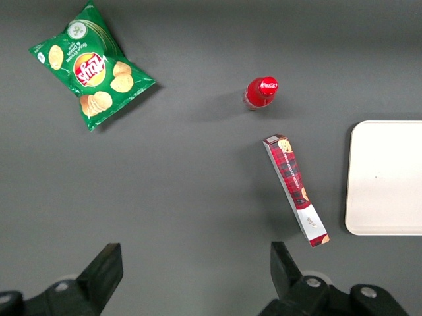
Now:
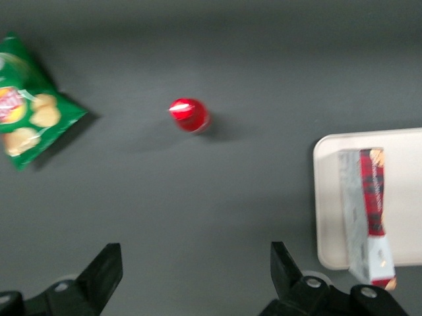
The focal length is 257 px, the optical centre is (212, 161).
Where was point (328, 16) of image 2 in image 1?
[379, 12]
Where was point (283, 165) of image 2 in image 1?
[323, 144]
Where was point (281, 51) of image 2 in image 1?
[333, 42]
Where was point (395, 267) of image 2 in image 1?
[407, 237]
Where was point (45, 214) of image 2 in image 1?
[108, 172]
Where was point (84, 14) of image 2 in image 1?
out of view
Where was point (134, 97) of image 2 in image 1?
[197, 71]
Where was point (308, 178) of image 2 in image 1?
[343, 156]
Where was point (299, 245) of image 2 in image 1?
[329, 214]
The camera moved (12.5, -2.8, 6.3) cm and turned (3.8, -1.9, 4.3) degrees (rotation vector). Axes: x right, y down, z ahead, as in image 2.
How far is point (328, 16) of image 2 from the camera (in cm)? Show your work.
Same point in image 1: (379, 12)
Lens distortion: small
With the camera's turn undone = (379, 12) rotated by (-3.8, 1.9, -4.3) degrees = (374, 19)
Shift in x = 374 - 328 = 46 px
Pixels from centre = 374 - 212 = 162 px
Depth = (focal length · move right - pixels from centre · move ahead) / shift = (257 · 12.5 - 162 · 6.3) / 46 = (3212.5 - 1020.6) / 46 = 2191.9 / 46 = 47.6 cm
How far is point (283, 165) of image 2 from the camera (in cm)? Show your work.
Same point in image 1: (323, 144)
Lens distortion: small
With the camera's turn undone = (323, 144) rotated by (-3.8, 1.9, -4.3) degrees = (332, 152)
Shift in x = 332 - 283 = 49 px
Pixels from centre = 332 - 212 = 120 px
Depth = (focal length · move right - pixels from centre · move ahead) / shift = (257 · 12.5 - 120 · 6.3) / 49 = (3212.5 - 756) / 49 = 2456.5 / 49 = 50.1 cm
